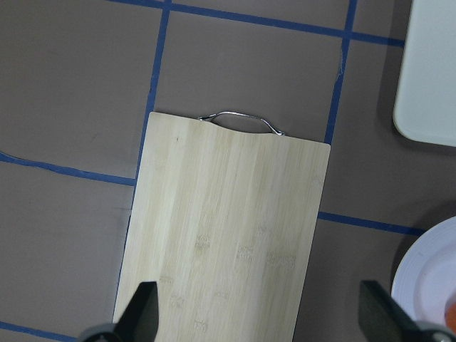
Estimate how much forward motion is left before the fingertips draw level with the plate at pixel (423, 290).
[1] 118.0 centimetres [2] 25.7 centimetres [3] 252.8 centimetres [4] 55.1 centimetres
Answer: [2] 25.7 centimetres
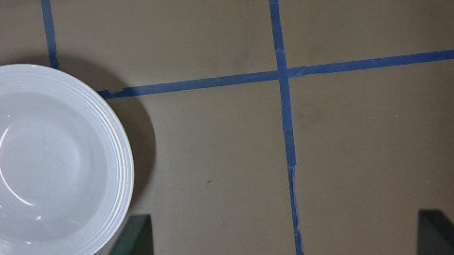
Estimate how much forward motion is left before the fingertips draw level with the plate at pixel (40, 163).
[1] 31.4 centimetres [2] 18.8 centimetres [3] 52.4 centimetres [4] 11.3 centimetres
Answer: [1] 31.4 centimetres
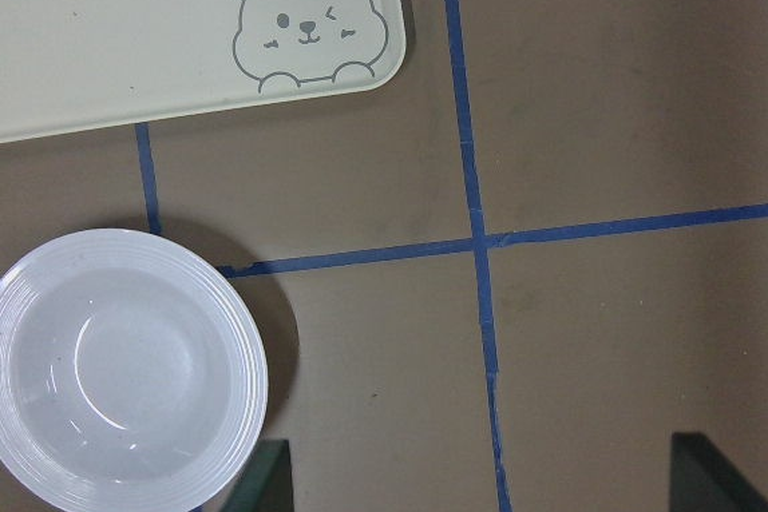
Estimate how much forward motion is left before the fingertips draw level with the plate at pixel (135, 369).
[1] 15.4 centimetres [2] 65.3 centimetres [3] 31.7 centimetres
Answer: [3] 31.7 centimetres
